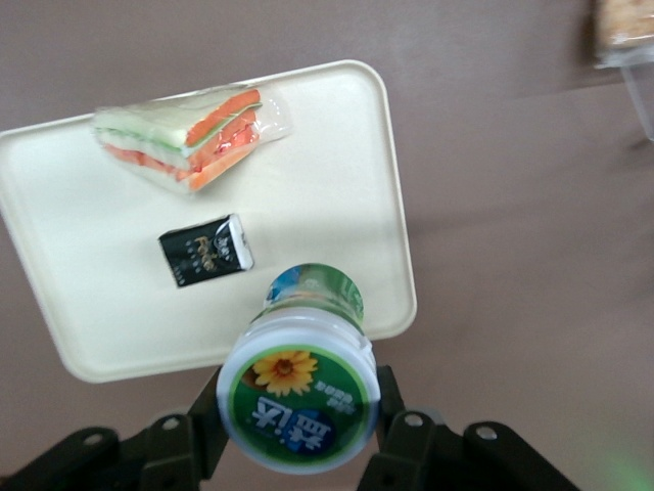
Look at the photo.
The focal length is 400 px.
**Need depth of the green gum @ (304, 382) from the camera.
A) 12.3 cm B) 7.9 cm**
A) 12.3 cm

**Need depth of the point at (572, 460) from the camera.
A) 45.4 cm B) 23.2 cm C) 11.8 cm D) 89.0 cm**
A) 45.4 cm

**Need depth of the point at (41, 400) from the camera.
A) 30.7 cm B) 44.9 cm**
B) 44.9 cm

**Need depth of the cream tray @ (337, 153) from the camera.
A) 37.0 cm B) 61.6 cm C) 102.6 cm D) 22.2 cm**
A) 37.0 cm

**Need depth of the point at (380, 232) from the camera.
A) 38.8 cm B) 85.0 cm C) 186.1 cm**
A) 38.8 cm

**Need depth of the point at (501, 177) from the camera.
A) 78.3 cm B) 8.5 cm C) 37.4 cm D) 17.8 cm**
C) 37.4 cm

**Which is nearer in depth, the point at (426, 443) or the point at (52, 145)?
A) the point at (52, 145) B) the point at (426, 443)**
B) the point at (426, 443)

